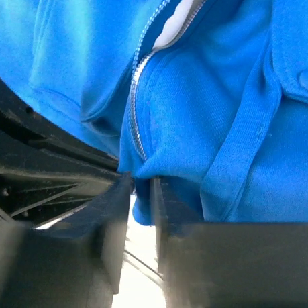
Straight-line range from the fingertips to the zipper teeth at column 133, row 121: 3 centimeters.
